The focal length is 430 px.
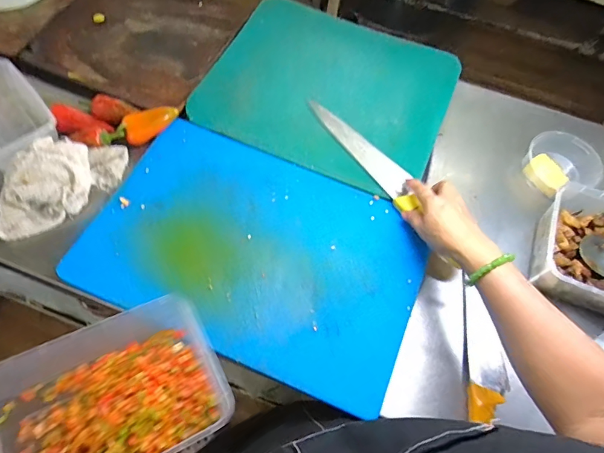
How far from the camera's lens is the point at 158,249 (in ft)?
1.872

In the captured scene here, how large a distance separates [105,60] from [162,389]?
0.584 m

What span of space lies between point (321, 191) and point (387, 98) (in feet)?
0.694

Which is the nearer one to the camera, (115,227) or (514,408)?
(514,408)

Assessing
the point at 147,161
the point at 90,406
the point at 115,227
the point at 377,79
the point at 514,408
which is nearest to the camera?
the point at 90,406

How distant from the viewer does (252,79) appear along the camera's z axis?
73.4cm

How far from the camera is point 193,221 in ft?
1.956

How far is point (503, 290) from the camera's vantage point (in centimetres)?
46.0

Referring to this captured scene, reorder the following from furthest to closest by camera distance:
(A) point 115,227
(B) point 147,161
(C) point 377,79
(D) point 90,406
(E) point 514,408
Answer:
1. (C) point 377,79
2. (B) point 147,161
3. (A) point 115,227
4. (E) point 514,408
5. (D) point 90,406

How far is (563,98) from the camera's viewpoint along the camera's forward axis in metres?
2.117

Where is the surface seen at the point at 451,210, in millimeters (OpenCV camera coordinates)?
(188, -19, 540)

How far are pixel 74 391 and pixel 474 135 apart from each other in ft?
2.285

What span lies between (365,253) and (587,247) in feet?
0.998

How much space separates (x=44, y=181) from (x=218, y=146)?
0.806ft

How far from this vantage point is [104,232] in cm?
57.1

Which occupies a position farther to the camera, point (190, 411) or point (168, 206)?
point (168, 206)

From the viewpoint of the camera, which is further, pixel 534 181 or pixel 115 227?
pixel 534 181

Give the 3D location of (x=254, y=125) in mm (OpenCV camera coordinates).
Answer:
(-76, -161, 688)

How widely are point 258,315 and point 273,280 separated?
5.2 cm

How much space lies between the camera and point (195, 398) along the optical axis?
44.1 centimetres

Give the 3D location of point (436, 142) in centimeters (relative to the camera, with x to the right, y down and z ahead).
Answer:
(22.5, -14.1, 72.2)

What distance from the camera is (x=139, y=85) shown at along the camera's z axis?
0.723 m

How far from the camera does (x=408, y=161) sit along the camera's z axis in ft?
2.203
